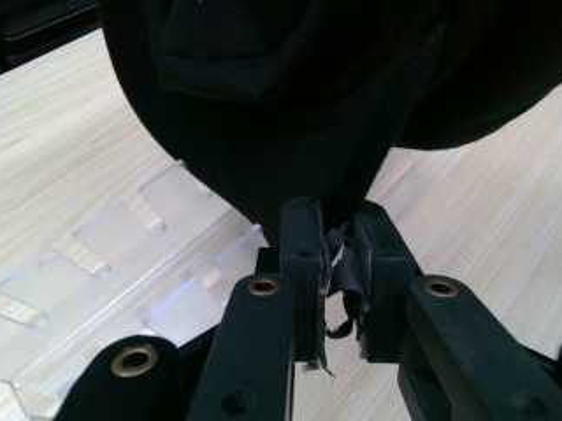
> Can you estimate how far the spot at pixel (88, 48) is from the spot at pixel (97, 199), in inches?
Around 9.3 in.
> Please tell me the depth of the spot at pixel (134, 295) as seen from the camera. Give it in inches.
Around 9.4 in.
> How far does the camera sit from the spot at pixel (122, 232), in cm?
Around 21.1 cm.
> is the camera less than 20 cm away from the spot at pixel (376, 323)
Yes.
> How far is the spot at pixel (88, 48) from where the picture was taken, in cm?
Around 43.3 cm.
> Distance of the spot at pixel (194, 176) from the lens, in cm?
Around 22.6 cm.
